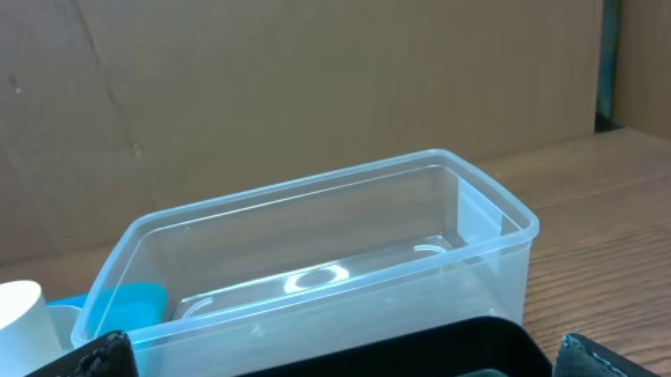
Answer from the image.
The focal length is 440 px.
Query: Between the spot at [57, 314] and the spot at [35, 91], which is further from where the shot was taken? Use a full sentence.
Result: Comparing the spot at [57, 314] and the spot at [35, 91], the more distant object is the spot at [35, 91].
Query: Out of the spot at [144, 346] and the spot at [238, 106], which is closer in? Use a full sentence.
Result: For the spot at [144, 346] versus the spot at [238, 106], closer to the camera is the spot at [144, 346].
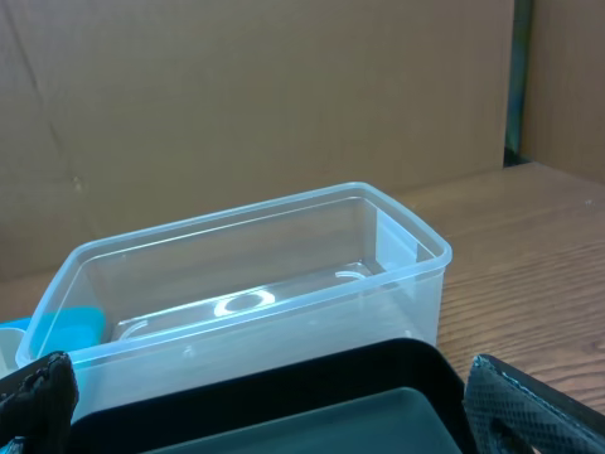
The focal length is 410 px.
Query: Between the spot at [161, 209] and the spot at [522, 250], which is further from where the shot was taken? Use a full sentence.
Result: Comparing the spot at [161, 209] and the spot at [522, 250], the more distant object is the spot at [161, 209].
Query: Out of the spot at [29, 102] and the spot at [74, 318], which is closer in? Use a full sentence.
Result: For the spot at [29, 102] versus the spot at [74, 318], closer to the camera is the spot at [74, 318].
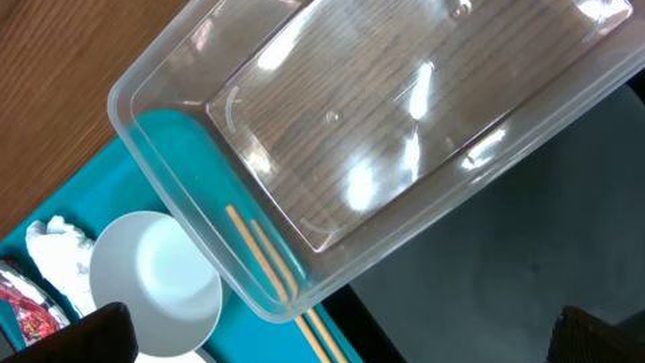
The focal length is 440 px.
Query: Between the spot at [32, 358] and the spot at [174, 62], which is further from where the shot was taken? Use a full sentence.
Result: Comparing the spot at [32, 358] and the spot at [174, 62], the more distant object is the spot at [174, 62].
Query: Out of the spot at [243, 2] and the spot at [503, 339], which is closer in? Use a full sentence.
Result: For the spot at [243, 2] versus the spot at [503, 339], closer to the camera is the spot at [243, 2].
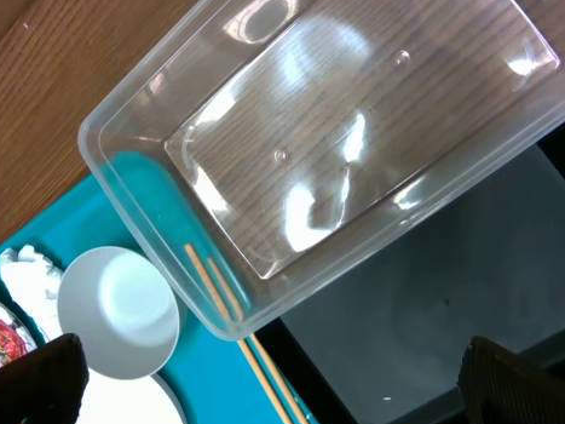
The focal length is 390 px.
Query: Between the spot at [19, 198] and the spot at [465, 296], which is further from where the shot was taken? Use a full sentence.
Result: Comparing the spot at [19, 198] and the spot at [465, 296], the more distant object is the spot at [19, 198].
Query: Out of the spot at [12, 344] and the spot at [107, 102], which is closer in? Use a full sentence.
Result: For the spot at [12, 344] versus the spot at [107, 102], closer to the camera is the spot at [107, 102].
